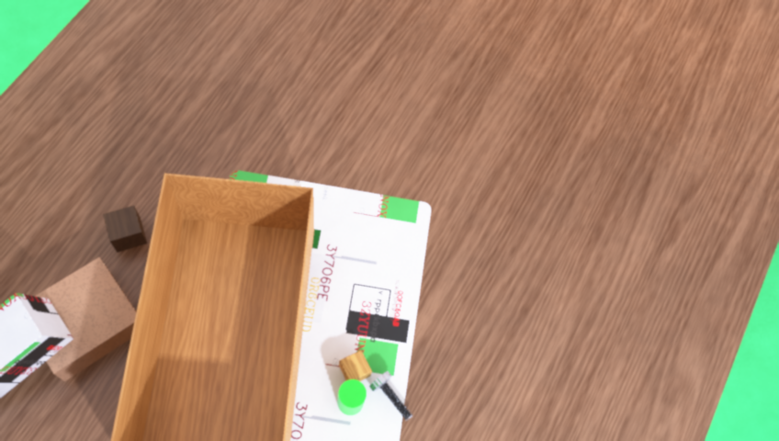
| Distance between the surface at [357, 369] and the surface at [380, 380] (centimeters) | 2.5 centimetres |
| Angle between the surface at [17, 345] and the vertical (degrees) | 71° |
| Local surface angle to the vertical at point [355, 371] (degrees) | 90° |
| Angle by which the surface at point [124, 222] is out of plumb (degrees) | 90° |
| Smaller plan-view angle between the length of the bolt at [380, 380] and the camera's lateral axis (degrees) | 51° |
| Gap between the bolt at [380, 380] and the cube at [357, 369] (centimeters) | 0.8 centimetres |
